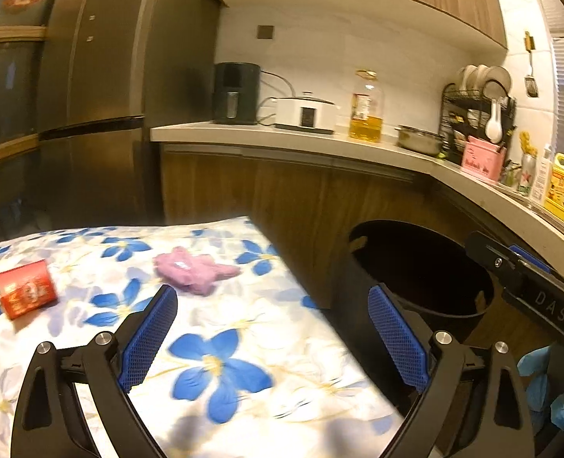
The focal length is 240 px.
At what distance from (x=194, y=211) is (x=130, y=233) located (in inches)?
18.96

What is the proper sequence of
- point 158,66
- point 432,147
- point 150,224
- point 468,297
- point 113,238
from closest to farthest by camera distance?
point 468,297
point 113,238
point 158,66
point 150,224
point 432,147

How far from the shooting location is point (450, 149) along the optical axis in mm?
1022

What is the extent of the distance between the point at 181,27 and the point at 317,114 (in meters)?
0.706

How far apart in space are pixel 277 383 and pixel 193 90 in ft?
3.888

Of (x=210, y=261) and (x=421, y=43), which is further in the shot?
(x=421, y=43)

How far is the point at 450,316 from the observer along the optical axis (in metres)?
0.173

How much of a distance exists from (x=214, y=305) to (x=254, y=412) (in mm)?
142

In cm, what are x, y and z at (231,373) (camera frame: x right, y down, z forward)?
(-4.4, 13.2, 18.8)

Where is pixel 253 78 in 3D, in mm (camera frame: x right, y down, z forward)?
(-129, -702, 965)

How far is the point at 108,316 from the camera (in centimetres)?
20.7

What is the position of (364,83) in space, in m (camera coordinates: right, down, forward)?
(0.384, -0.659, 0.907)

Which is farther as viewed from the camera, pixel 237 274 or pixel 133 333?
pixel 237 274

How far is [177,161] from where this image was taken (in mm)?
792

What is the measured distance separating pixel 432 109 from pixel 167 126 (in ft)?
4.485

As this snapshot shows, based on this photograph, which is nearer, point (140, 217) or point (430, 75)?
point (140, 217)

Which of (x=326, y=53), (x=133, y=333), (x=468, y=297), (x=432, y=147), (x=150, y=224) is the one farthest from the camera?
(x=326, y=53)

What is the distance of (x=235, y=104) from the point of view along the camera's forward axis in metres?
0.940

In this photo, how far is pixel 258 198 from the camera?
0.825 meters

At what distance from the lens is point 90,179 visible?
27.71 inches

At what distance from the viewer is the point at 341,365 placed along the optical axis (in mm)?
217

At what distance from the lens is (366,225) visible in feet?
1.161

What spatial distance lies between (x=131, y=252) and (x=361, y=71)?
1122mm
